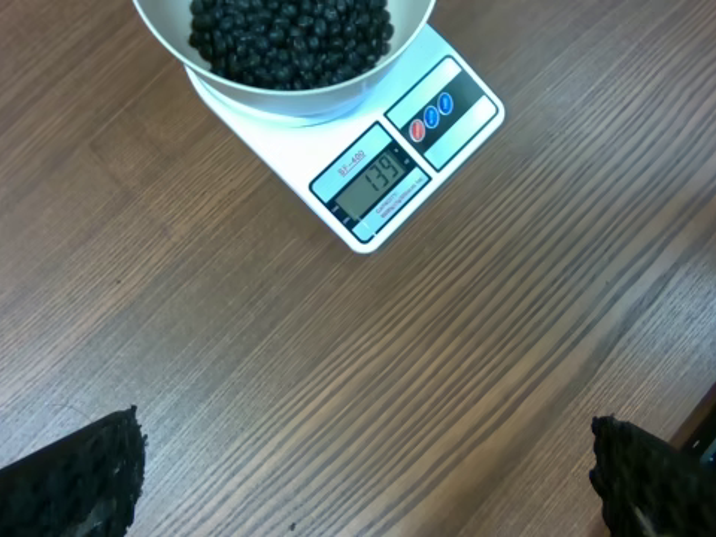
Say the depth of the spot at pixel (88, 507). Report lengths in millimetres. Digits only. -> 82
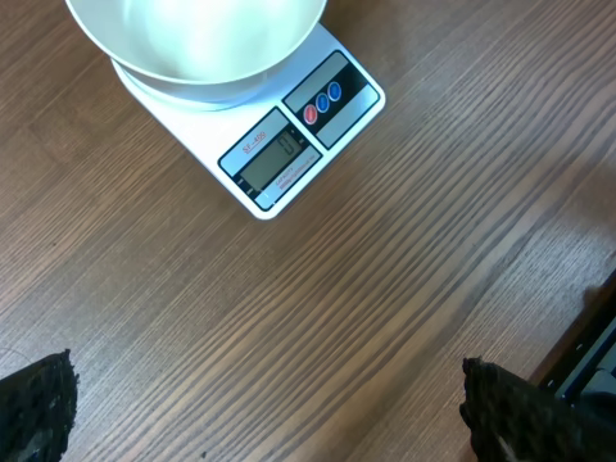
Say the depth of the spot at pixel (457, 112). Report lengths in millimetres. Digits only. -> 382
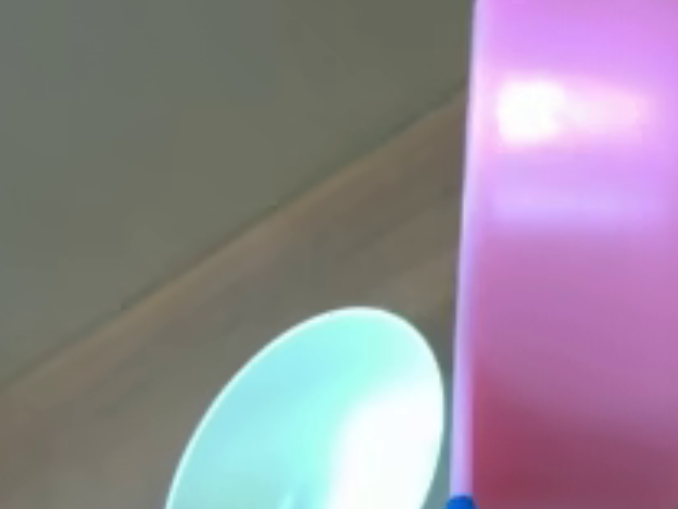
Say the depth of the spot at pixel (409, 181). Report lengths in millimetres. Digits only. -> 729
